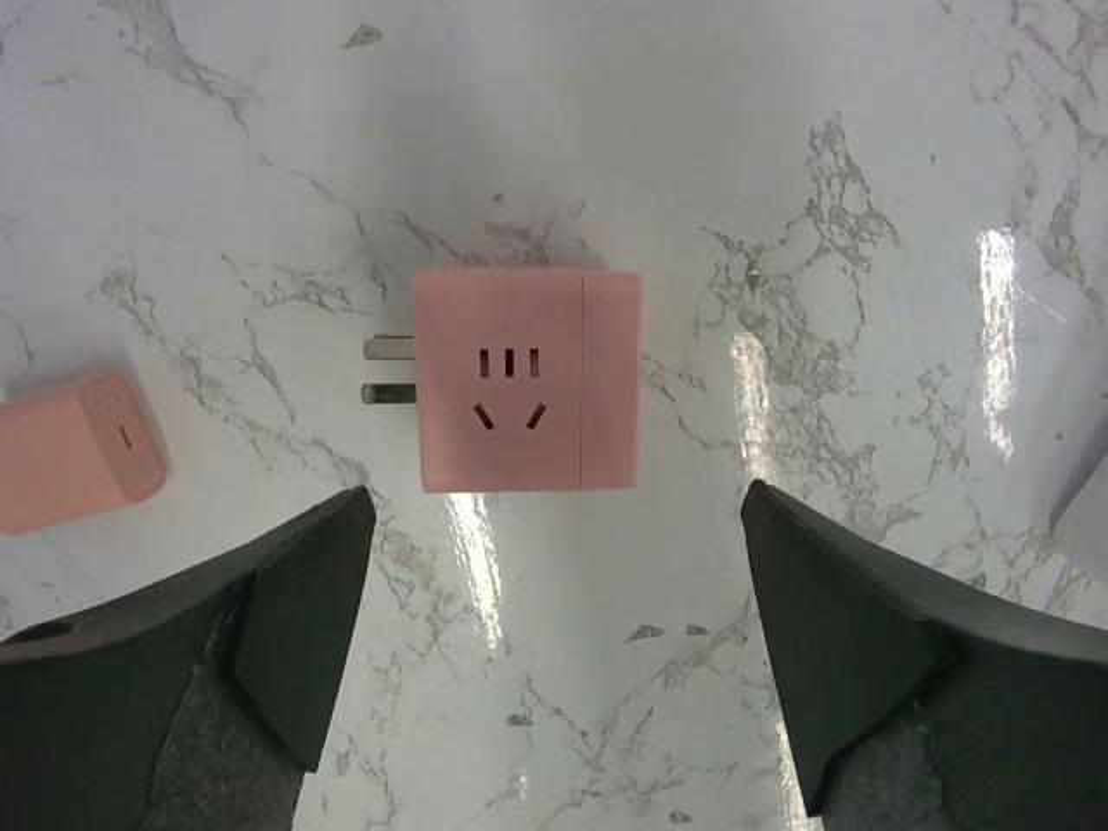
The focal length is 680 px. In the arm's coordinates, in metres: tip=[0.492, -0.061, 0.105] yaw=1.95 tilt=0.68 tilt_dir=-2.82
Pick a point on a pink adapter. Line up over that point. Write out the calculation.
Pink adapter: at (525, 397)
Spot straight below the gripper: (553, 462)
Offset right in the picture ≈ -0.007 m
Offset up in the picture ≈ 0.018 m
Picture right, in the arm's axes = (cos(yaw), sin(yaw)) = (cos(1.95), sin(1.95)) = (-0.370, 0.929)
Picture up, in the arm's axes = (-sin(yaw), cos(yaw)) = (-0.929, -0.370)
Move = offset right · picture right + offset up · picture up = -0.007 · (-0.370, 0.929) + 0.018 · (-0.929, -0.370) = (-0.014, -0.013) m
Goal = tip + move = (0.492, -0.061) + (-0.014, -0.013) = (0.478, -0.074) m
Distance to move = √((-0.014)² + (-0.013)²) = 0.019 m
Already lined up (within 0.02 m)? 0.019 < 0.02, so yes
